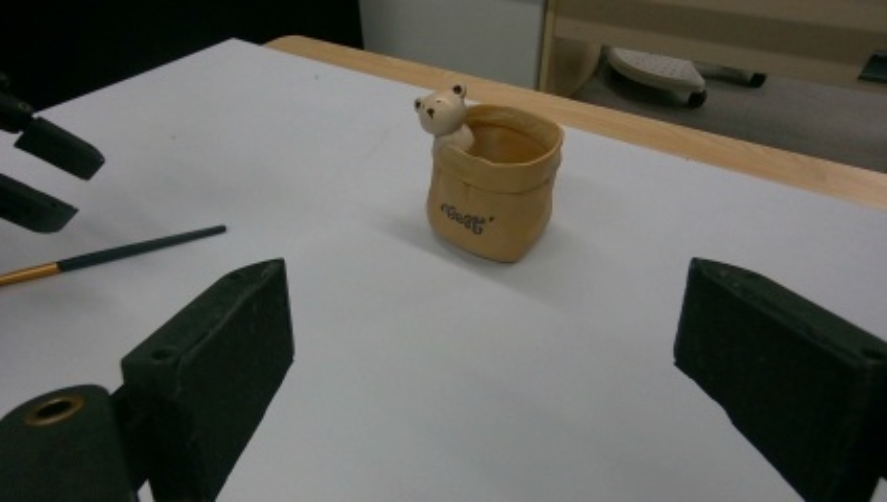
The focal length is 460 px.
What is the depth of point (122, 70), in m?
1.048
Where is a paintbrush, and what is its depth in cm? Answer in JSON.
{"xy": [134, 252], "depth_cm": 31.7}
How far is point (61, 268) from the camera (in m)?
0.306
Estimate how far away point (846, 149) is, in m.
1.471
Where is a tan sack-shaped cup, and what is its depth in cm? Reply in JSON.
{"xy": [492, 199], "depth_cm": 26.4}
